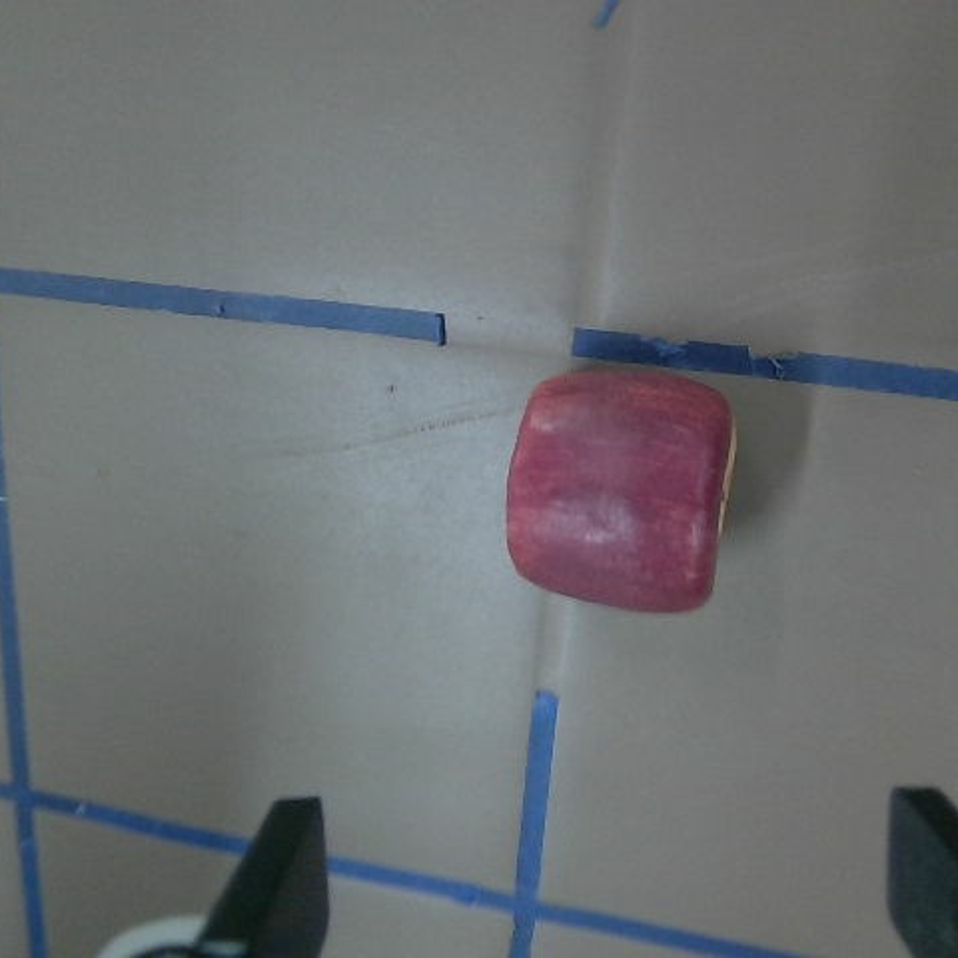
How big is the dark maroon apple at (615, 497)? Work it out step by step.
Actual span ≈ 7.0 cm
Opposite edges: (599, 602), (635, 371)
Apparent span = √((635 − 599)² + (602 − 371)²) = 234 px
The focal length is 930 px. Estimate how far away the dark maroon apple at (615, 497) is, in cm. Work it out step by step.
Distance = focal length × actual span / apparent span = 930 × 7.0 / 234 = 27.8 cm
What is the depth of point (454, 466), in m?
0.34
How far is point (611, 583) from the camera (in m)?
0.27
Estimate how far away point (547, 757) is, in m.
0.37
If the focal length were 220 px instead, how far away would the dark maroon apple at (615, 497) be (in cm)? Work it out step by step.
Distance = focal length × actual span / apparent span = 220 × 7.0 / 234 = 6.6 cm
